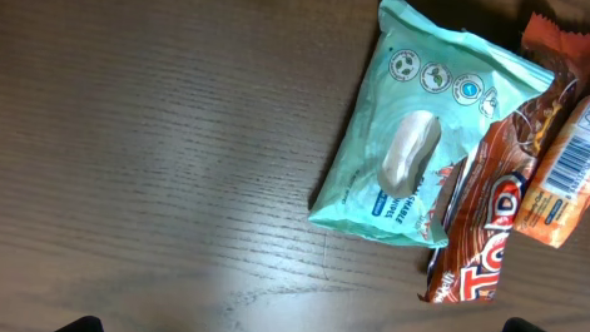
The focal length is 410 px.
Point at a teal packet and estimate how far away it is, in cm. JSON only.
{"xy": [445, 83], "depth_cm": 17.9}
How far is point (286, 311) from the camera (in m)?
0.290
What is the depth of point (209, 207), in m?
0.247
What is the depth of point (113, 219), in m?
0.250
